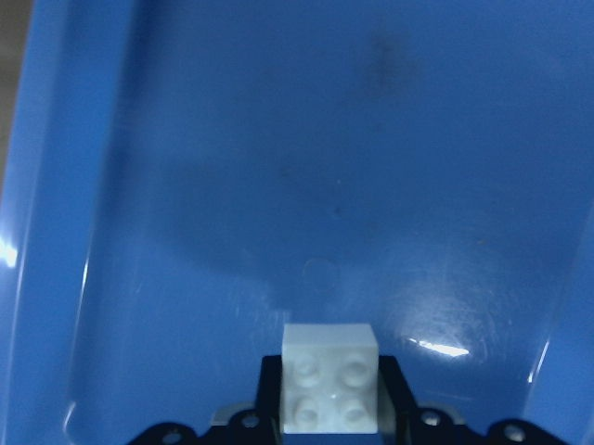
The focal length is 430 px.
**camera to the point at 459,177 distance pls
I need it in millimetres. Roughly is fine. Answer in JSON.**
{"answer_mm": 183}

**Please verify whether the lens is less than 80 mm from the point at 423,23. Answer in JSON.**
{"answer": false}

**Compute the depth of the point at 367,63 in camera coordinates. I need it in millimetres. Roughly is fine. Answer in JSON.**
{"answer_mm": 178}

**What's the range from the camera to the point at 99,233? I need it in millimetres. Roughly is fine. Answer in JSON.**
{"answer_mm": 192}

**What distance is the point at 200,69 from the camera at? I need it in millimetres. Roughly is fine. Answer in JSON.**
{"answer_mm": 181}

